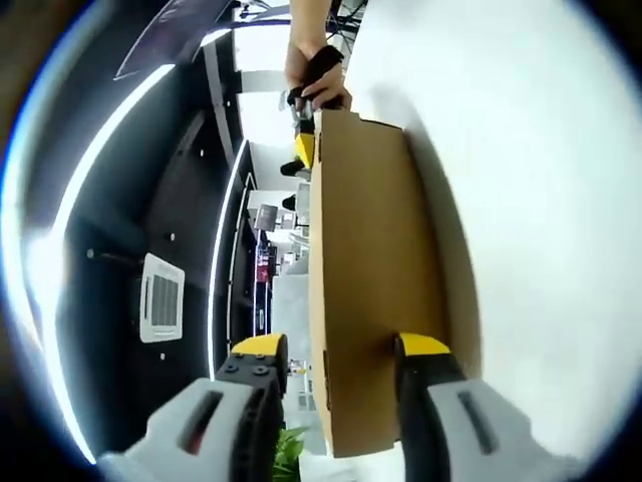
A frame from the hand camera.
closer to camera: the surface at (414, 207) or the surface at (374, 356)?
surface at (374, 356)
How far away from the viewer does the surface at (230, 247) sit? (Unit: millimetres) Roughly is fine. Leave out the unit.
4830
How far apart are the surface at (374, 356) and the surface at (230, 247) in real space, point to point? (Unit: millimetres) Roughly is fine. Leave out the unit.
5424
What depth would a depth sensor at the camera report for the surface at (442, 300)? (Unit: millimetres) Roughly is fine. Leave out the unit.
142
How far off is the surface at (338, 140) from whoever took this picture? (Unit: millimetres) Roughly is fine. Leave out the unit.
176
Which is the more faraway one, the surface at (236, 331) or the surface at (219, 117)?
surface at (236, 331)
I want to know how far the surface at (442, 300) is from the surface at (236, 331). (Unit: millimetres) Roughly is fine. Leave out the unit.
5917
